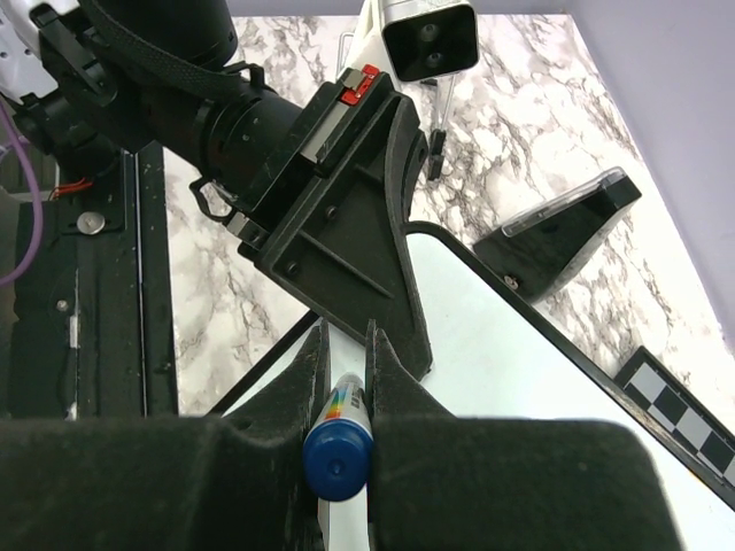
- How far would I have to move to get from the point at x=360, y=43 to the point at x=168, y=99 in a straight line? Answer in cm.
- 10.3 cm
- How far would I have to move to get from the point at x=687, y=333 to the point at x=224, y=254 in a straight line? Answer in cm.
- 61.8 cm
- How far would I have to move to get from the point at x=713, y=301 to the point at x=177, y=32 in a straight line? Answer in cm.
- 73.0 cm
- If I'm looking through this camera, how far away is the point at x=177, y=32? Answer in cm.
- 18.9 cm
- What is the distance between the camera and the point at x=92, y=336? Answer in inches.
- 19.1 in
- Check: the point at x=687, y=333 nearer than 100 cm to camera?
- yes
